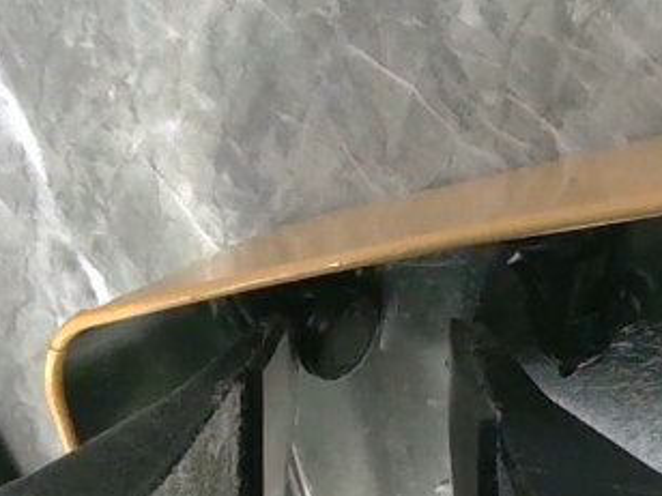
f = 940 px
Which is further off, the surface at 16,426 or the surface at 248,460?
The surface at 16,426.
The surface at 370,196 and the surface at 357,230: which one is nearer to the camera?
The surface at 357,230.
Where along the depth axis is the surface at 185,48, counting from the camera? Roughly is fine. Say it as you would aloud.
Seventeen centimetres.
